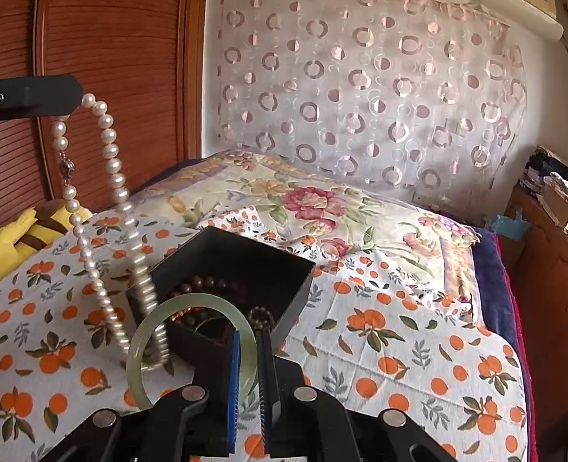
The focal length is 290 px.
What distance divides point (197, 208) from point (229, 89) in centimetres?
152.0

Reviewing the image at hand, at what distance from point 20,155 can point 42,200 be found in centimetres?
18.2

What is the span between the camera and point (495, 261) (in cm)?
96.1

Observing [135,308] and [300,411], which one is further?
[135,308]

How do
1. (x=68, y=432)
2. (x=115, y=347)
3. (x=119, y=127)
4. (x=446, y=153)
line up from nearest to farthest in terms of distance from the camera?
(x=68, y=432)
(x=115, y=347)
(x=119, y=127)
(x=446, y=153)

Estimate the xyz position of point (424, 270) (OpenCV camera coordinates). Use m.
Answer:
(0.469, 0.117, 0.864)

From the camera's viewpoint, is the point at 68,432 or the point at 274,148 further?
the point at 274,148

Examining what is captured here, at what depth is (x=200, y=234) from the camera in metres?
0.297

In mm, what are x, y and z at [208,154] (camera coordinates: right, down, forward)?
(-634, -675, 2367)

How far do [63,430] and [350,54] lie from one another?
215.8cm

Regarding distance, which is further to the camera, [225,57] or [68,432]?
[225,57]

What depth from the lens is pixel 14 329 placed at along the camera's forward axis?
0.653 feet

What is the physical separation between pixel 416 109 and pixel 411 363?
190.3 cm

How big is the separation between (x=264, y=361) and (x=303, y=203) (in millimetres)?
1081

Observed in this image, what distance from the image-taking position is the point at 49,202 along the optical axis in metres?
0.493

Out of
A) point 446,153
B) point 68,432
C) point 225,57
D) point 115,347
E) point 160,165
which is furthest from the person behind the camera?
point 225,57

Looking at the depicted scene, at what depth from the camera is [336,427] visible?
0.195 ft

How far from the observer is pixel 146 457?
0.043 meters

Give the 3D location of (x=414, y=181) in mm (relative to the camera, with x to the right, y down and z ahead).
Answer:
(952, -375, 1922)

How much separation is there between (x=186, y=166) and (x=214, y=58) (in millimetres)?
1259

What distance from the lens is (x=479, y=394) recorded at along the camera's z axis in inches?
8.38

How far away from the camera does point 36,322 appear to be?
8.59 inches

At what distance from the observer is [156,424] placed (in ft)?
0.178
